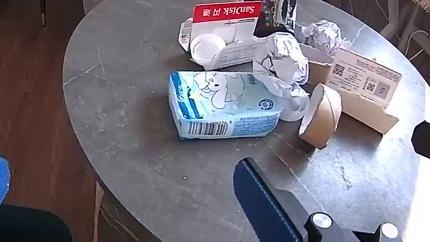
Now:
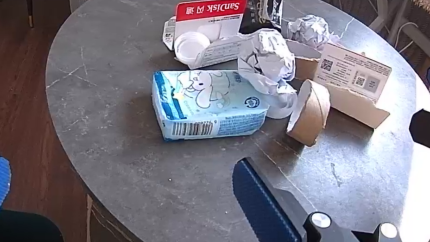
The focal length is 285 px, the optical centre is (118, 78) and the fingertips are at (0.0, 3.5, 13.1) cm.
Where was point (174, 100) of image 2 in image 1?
[190, 100]
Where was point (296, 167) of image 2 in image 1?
[307, 169]
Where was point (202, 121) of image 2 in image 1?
[217, 121]
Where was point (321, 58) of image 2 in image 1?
[334, 63]
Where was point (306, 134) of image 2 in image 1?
[317, 137]
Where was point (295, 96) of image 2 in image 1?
[307, 100]
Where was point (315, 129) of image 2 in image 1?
[326, 132]
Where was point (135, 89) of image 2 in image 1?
[151, 89]
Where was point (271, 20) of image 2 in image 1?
[285, 24]
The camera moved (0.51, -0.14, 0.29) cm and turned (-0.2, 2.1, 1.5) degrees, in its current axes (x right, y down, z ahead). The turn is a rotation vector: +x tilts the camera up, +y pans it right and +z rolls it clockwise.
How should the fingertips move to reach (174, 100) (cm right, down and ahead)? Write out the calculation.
In image 1: (190, 100)
Lens distortion: small
Without the rotation = (190, 100) rotated by (0.2, -2.1, -1.5) degrees = (180, 97)
Parallax in x = 180 - 174 = 6 px, too small to triangulate
Depth ~ 19.2 cm
Right of the camera = (x - centre x) * depth / focal length = (174 - 118) * 19.2 / 285 = 3.8 cm
Down from the camera = (y - centre y) * depth / focal length = (100 - 78) * 19.2 / 285 = 1.5 cm
From the fingertips = (right, down, depth) - fingertips = (3.8, 1.5, 19.2) - (0.0, 3.5, 13.1) = (3.8, -2.0, 6.1) cm
Would the fingertips close on that exact spot? no
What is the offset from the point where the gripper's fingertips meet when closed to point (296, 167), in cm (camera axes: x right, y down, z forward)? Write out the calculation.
In image 1: (307, 169)
Lens distortion: too large to triangulate
Depth ~ 15.9 cm
Right of the camera ~ 12.0 cm
Down from the camera ~ 6.0 cm
From the fingertips = (right, down, depth) - fingertips = (12.0, 6.0, 15.9) - (0.0, 3.5, 13.1) = (12.0, 2.5, 2.8) cm
Would the fingertips close on that exact spot? no
